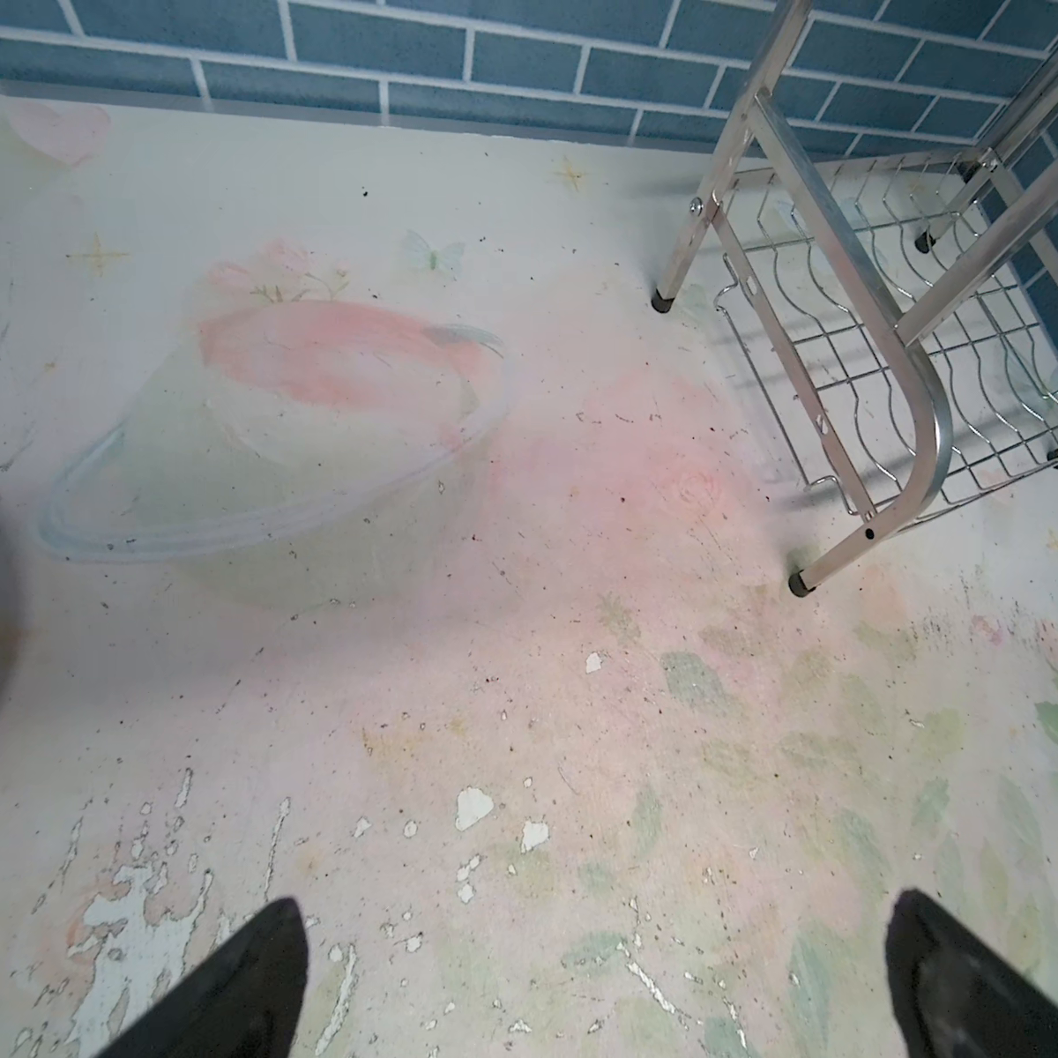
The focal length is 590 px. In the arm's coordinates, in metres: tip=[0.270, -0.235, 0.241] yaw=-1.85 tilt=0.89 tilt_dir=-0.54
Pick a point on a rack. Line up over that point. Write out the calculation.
Rack: pixel (889, 328)
Where the gripper would land: (461, 846)
Error right in the image ≈ 0.167 m
Error up in the image ≈ 0.212 m
Image right, in the arm's axes = (cos(yaw), sin(yaw)) = (cos(-1.85), sin(-1.85)) = (-0.276, -0.961)
Image up, in the arm's axes = (-sin(yaw), cos(yaw)) = (0.961, -0.276)
Move = error right · image right + error up · image up = 0.167 · (-0.276, -0.961) + 0.212 · (0.961, -0.276) = (0.158, -0.219) m
New position = tip + move = (0.270, -0.235) + (0.158, -0.219) = (0.428, -0.454) m
Distance to move = √(0.158² + (-0.219)²) = 0.270 m
Already lined up (within 0.02 m)? 0.270 ≥ 0.02, so no
